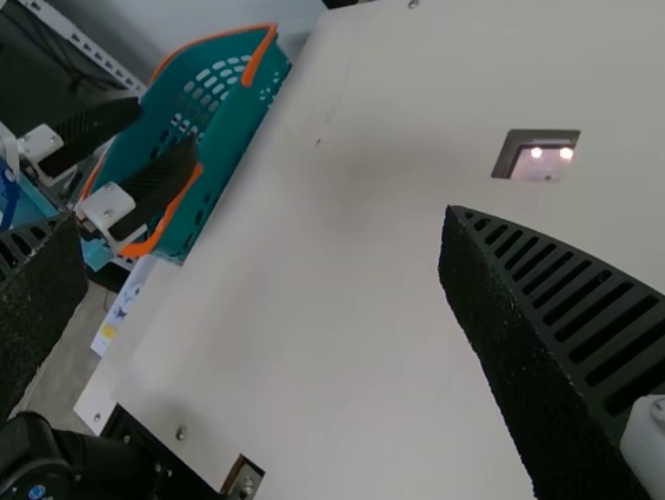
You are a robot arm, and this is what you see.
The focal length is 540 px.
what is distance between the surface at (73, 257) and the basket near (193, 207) 59.7 cm
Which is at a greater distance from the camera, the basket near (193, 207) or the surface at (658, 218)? The basket near (193, 207)
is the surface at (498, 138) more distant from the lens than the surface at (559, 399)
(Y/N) Y
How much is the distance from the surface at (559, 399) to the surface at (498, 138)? 45.0 cm
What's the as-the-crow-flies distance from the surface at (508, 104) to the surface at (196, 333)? 40.9 cm
